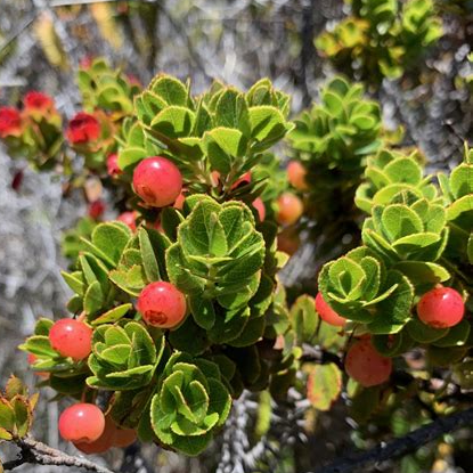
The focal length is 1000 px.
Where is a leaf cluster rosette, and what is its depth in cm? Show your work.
Location: (205, 128)
Edge pixels: (123, 133), (288, 124)
Span in pixels = √((288 − 123)² + (133 − 124)²) = 165 px
True span ≈ 3.4 cm
Depth = focal length × true span ÷ span in pixels = 1000 × 3.4 ÷ 165 = 20.6 cm
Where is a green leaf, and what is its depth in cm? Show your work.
Location: (148, 257)
Edge pixels: (141, 228), (154, 280)
Span in pixels = √((154 − 141)² + (280 − 228)²) = 54 px
True span ≈ 1.1 cm
Depth = focal length × true span ÷ span in pixels = 1000 × 1.1 ÷ 54 = 20.4 cm
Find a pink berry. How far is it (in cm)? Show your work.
Location: (157, 181)
Edge pixels: (141, 161), (173, 202)
Span in pixels = √((173 − 141)² + (202 − 161)²) = 52 px
True span ≈ 1.1 cm
Depth = focal length × true span ÷ span in pixels = 1000 × 1.1 ÷ 52 = 21.2 cm
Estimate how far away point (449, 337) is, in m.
0.210
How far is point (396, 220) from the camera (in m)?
0.198
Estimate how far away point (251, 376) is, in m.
0.222
